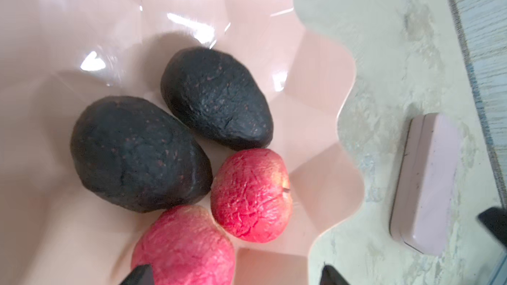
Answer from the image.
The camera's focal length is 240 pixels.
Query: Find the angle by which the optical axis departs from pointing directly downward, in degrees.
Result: 30 deg.
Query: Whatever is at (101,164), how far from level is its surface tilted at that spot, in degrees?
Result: 37 deg.
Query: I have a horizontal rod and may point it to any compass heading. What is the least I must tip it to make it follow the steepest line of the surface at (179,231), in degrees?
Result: 51 deg.
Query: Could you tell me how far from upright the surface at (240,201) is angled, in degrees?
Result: 41 deg.
